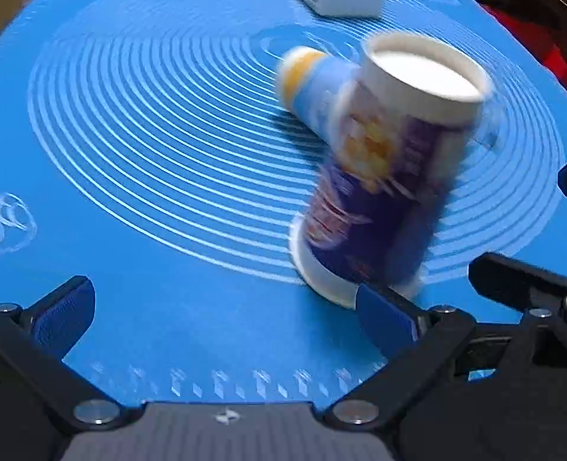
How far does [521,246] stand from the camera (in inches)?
10.72

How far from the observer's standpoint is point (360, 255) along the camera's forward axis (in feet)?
0.65

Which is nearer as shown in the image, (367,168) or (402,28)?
(367,168)

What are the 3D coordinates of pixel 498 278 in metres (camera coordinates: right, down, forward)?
(0.078, 0.019, 0.144)

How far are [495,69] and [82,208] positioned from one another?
455mm

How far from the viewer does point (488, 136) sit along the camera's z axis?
35.3 centimetres

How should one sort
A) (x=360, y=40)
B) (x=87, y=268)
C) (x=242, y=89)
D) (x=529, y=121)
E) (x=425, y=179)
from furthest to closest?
(x=360, y=40) → (x=529, y=121) → (x=242, y=89) → (x=87, y=268) → (x=425, y=179)

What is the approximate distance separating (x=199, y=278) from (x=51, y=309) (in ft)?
0.40

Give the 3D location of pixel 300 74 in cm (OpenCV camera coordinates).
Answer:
(1.3, -10.6, 28.8)

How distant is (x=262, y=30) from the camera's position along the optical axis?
420mm

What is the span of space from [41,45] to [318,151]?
296 mm

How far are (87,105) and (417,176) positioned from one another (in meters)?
0.26

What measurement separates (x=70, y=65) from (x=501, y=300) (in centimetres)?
37.2

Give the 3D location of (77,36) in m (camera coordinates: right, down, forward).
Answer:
(-0.204, -0.191, 0.374)

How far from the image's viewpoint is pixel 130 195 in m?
0.25

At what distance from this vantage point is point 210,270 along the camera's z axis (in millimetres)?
229

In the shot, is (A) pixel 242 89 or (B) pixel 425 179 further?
(A) pixel 242 89

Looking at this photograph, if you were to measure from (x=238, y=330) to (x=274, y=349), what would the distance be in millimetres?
20

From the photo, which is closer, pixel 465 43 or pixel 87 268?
pixel 87 268

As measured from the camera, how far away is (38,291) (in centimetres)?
20.1

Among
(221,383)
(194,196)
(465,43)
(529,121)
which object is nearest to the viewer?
(221,383)

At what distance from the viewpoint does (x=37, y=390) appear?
6.2 centimetres

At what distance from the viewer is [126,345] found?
0.636ft
